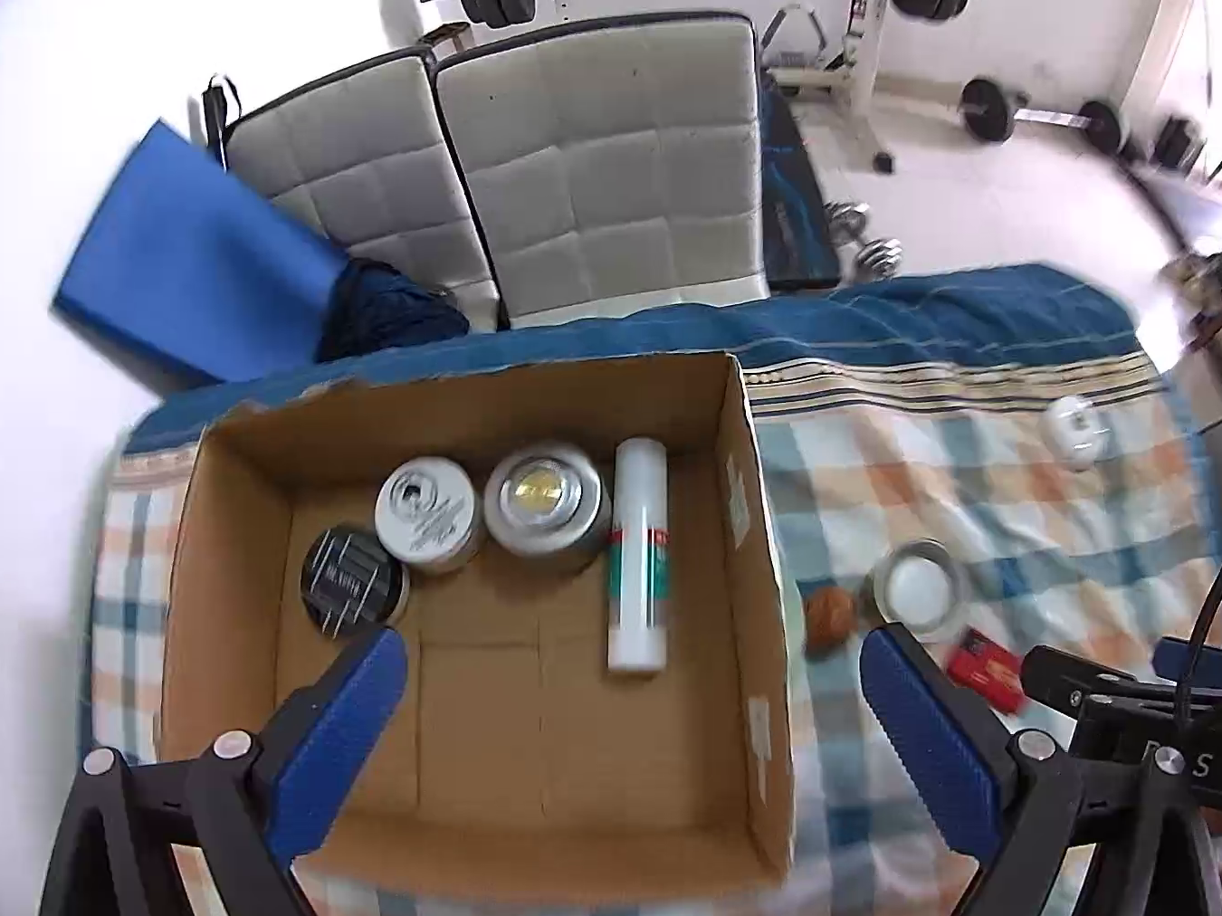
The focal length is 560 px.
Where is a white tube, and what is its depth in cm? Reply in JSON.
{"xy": [641, 555], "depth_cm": 30.9}
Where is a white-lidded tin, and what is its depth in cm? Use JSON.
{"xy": [427, 513], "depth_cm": 32.3}
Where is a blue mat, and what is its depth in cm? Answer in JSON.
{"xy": [192, 265], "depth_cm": 52.9}
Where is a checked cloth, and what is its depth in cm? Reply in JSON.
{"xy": [942, 481], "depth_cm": 33.5}
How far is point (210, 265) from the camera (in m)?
0.56
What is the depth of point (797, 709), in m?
0.29
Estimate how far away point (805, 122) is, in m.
1.65
